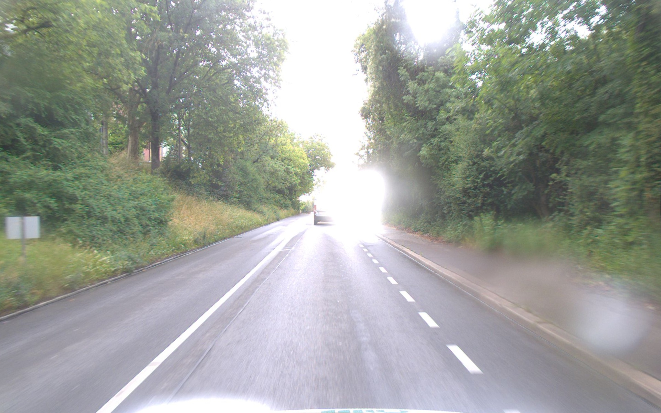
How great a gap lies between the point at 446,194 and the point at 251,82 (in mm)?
16135

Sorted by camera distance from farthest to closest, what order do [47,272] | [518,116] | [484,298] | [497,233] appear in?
[518,116], [497,233], [47,272], [484,298]

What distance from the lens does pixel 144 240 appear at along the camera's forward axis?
16.2 metres

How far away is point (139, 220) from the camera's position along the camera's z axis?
17.2 metres

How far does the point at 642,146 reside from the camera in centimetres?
903

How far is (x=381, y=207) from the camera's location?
50.6 metres

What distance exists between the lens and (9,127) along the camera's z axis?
15.2 metres

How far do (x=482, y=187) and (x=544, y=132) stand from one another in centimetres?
540

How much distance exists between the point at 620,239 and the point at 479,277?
8.62 feet

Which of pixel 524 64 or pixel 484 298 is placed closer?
pixel 484 298

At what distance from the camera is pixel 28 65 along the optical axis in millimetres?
17159

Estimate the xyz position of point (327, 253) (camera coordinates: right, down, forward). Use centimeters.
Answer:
(-28, 155, 1805)

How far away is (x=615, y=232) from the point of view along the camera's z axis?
10.1 metres

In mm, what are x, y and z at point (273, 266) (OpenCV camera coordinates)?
(-1580, 1542, 14145)

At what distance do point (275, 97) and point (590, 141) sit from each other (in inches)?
1118

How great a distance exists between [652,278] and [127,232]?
1335cm

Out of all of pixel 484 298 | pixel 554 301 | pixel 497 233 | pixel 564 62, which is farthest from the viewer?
pixel 497 233

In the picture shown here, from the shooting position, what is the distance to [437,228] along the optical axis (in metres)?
22.9

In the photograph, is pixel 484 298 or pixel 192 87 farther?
pixel 192 87

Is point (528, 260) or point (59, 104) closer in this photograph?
point (528, 260)

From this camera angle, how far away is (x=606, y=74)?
12844mm

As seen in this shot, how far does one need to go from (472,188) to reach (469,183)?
9.0 inches

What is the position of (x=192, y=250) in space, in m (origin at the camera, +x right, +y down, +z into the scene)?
(-5.38, 1.71, 20.90)
